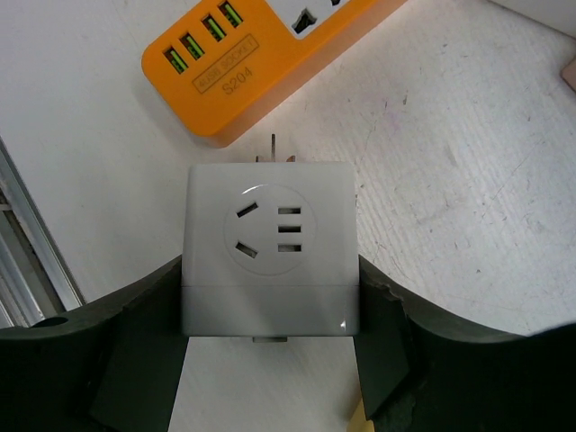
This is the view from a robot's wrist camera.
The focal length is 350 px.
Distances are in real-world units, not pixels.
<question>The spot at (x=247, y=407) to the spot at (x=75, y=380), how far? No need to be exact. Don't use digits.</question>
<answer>fifteen centimetres</answer>
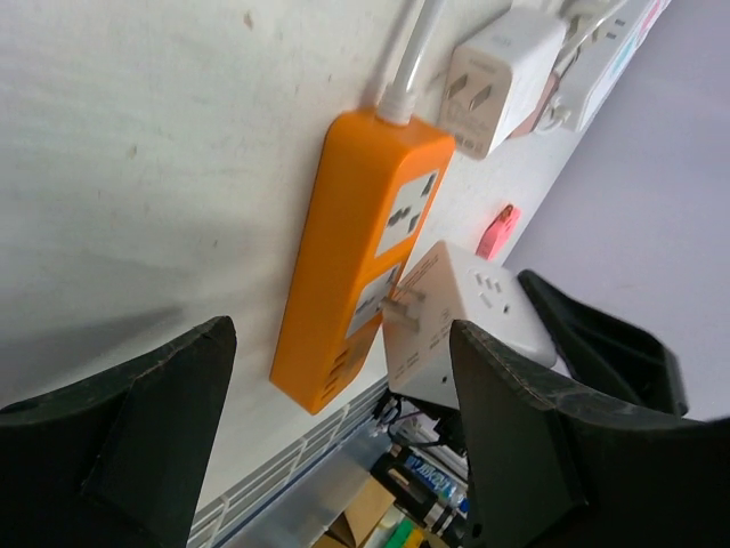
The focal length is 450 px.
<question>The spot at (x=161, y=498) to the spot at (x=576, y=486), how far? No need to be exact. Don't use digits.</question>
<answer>eight centimetres</answer>
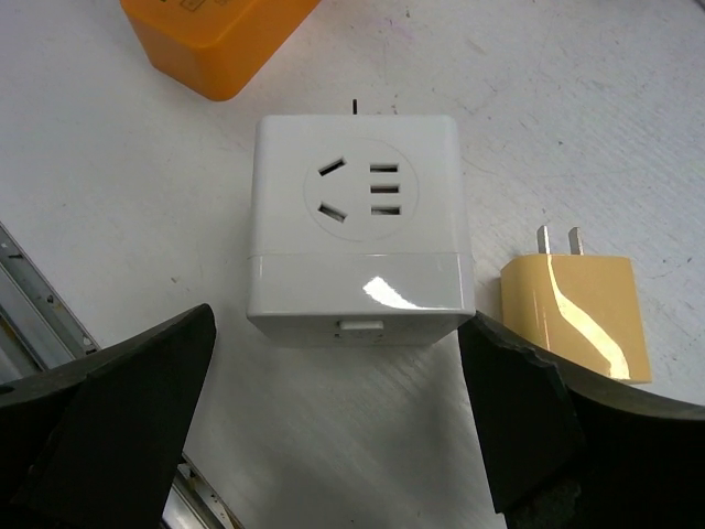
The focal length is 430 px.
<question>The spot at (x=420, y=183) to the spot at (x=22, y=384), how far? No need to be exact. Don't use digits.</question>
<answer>ten centimetres</answer>
